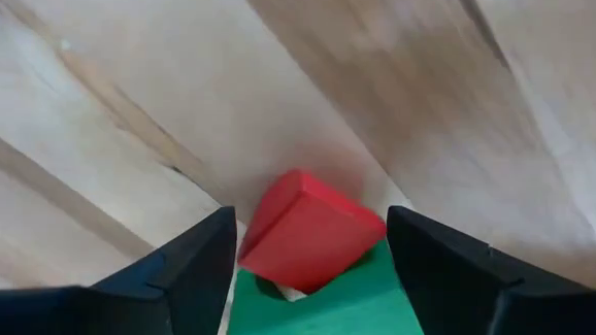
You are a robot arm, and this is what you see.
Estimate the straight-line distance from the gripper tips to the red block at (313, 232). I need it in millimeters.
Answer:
approx. 12mm
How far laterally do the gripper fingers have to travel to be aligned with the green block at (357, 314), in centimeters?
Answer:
right: 1.1cm
